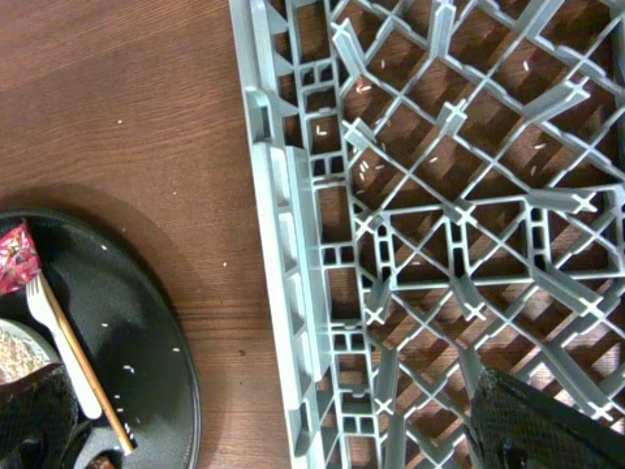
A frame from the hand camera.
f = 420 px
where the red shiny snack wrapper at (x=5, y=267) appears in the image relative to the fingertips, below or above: above
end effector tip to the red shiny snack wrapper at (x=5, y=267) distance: 42.6 cm
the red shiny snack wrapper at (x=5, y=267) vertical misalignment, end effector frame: 13.7 cm down
